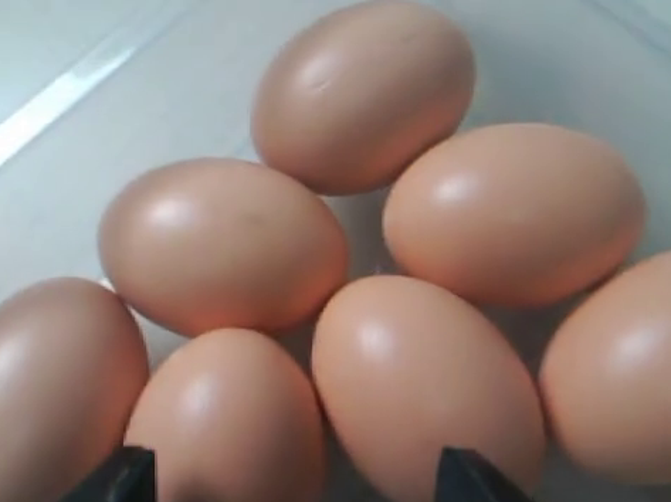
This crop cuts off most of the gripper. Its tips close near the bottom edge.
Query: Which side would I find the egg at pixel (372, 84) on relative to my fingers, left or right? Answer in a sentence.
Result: Relative to my fingers, the egg at pixel (372, 84) is on my right.
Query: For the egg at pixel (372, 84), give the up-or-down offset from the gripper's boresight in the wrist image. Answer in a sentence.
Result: In the gripper's frame, the egg at pixel (372, 84) sits relative to its pointing line, up or down, at 65mm up.
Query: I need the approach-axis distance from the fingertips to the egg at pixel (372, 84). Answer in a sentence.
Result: The approach-axis offset between the TCP and the egg at pixel (372, 84) is 65mm.
